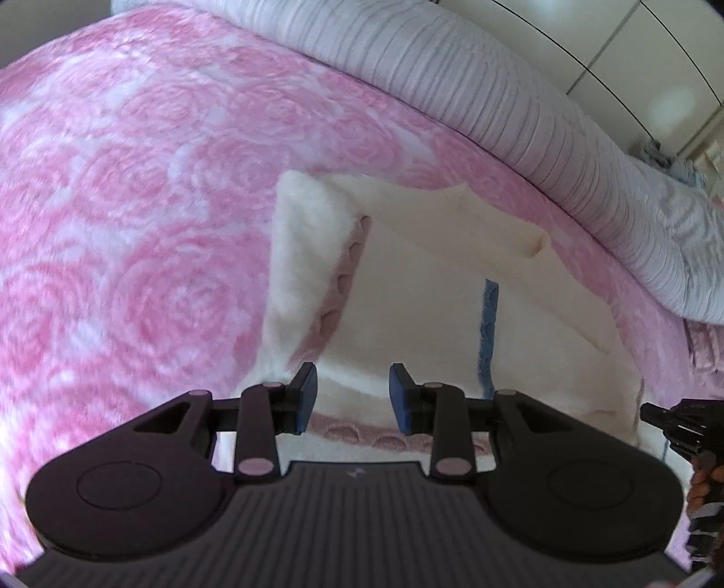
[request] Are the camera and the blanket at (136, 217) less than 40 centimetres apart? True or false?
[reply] true
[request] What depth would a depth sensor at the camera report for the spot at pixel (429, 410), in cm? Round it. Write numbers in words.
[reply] ten centimetres
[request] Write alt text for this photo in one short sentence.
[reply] A black robot gripper reaches over a folded cream cloth on a pink floral bed.
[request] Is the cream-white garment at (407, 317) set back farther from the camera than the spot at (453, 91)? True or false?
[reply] false
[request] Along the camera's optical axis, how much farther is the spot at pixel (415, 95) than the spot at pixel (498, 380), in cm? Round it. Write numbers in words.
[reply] eighteen centimetres
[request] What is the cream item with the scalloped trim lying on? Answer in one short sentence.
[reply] It is lying on a pink cover with a rose pattern.
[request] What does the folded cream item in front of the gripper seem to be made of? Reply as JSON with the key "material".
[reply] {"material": "fabric"}
